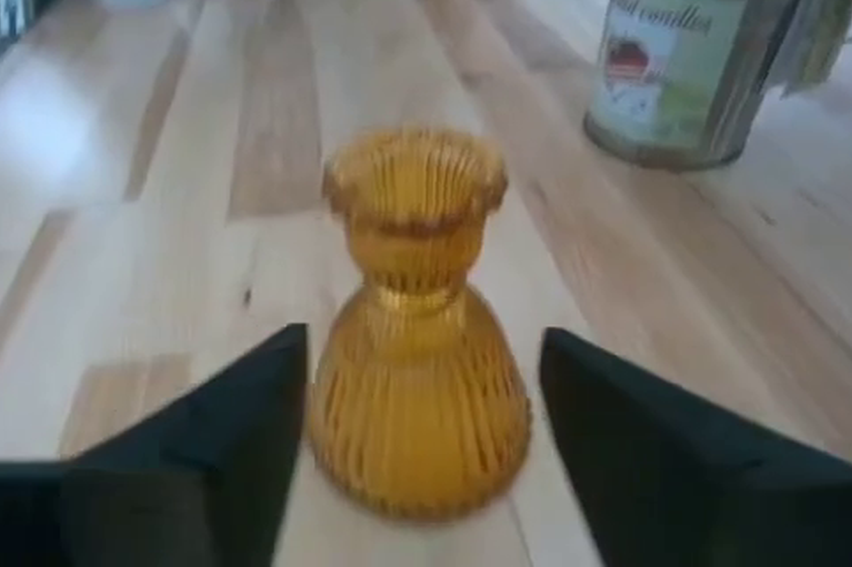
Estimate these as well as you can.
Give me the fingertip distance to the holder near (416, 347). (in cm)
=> approximately 2.1 cm
